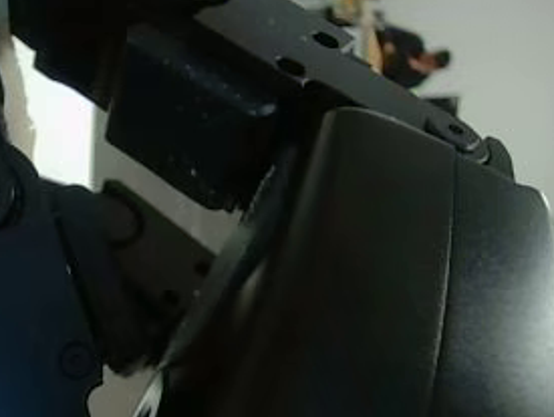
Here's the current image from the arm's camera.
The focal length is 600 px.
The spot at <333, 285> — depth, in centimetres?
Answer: 6.2 centimetres
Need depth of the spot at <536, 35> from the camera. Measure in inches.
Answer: 170.7 inches
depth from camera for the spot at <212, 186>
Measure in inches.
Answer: 3.9 inches
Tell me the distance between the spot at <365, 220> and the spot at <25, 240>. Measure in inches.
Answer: 1.6 inches
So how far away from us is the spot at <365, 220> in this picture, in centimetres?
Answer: 6.9 centimetres
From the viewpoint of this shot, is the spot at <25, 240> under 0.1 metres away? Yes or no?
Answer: yes
